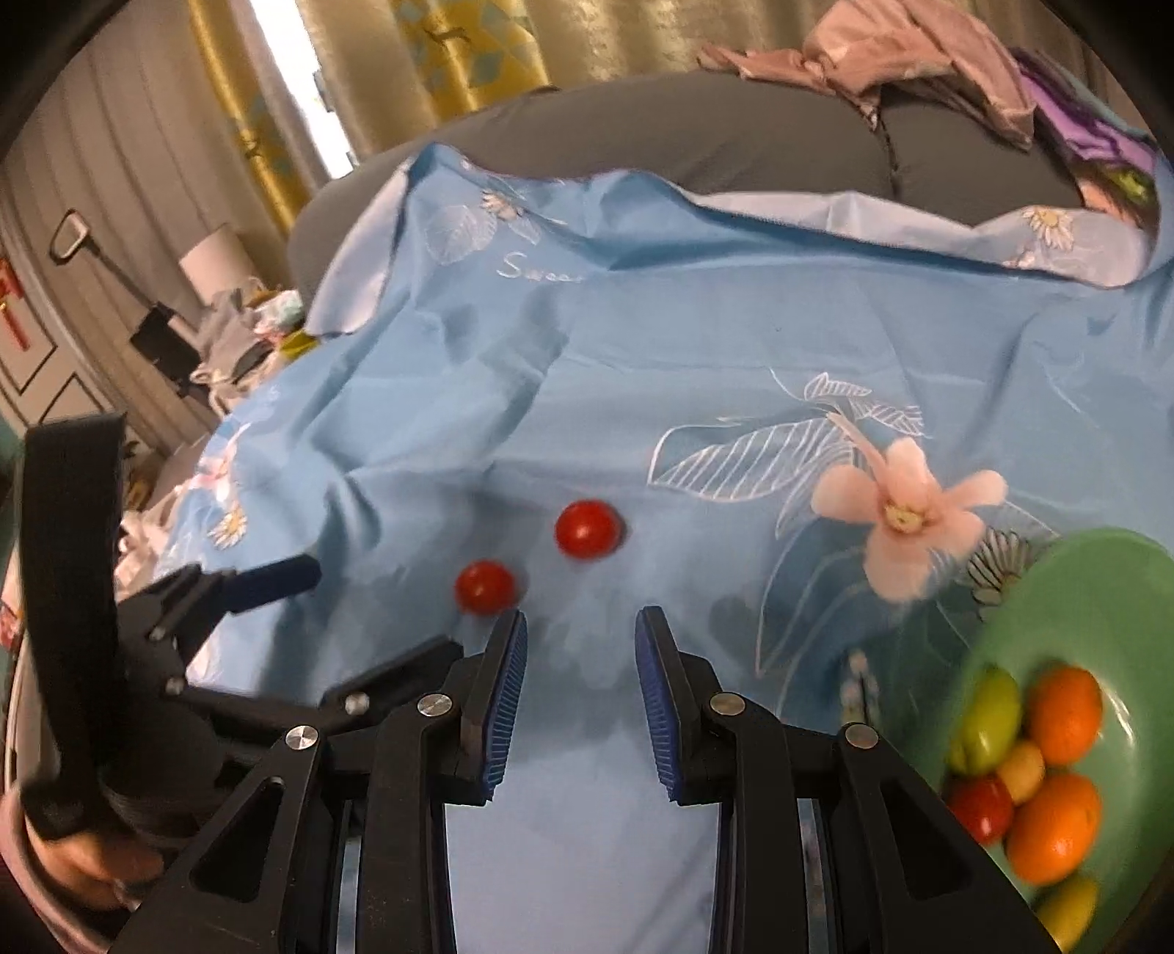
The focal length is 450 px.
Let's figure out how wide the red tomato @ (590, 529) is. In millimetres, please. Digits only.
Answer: 31
